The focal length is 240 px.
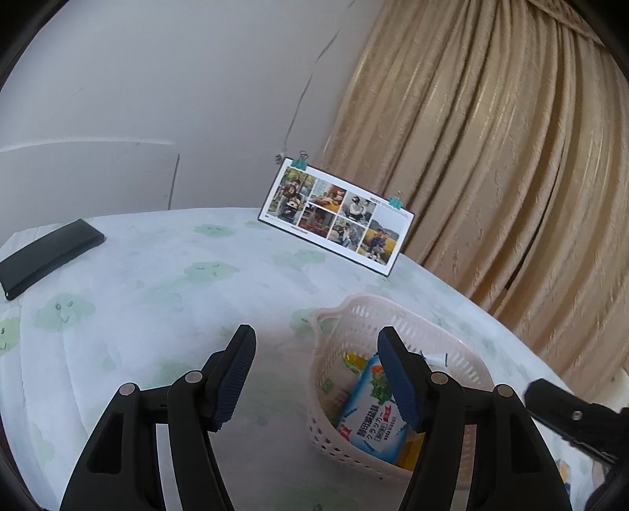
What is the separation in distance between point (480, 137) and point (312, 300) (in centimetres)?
89.2

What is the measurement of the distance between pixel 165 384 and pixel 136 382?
0.077 feet

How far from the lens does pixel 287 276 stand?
0.335 metres

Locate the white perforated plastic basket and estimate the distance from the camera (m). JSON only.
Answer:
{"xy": [397, 315], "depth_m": 0.220}

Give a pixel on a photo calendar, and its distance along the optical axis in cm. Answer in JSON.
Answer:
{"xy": [336, 216], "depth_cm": 46.8}

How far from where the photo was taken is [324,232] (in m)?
0.473

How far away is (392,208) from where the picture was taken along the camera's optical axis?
45.9 cm

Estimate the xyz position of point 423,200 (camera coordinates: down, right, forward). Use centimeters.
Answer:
(-26.4, 43.2, 87.4)

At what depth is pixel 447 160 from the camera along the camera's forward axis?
31.05 inches

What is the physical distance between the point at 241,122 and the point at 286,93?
24.2 centimetres

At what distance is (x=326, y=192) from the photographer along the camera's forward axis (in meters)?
0.464

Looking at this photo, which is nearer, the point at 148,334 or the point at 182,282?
the point at 148,334

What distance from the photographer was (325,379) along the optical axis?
16.4 centimetres

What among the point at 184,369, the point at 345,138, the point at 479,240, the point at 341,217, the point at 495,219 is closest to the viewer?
the point at 184,369

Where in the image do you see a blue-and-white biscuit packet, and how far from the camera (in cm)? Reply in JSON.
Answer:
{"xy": [374, 421], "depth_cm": 12.3}

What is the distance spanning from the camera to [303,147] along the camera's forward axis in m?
1.064

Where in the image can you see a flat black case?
(47, 256)

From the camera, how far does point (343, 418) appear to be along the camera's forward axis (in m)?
0.128

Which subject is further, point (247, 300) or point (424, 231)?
point (424, 231)

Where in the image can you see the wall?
[157, 79]

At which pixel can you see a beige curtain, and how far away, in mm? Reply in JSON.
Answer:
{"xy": [491, 157], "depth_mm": 648}

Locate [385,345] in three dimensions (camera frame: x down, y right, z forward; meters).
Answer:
(0.036, 0.032, 0.103)

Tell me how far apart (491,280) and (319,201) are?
0.750 m
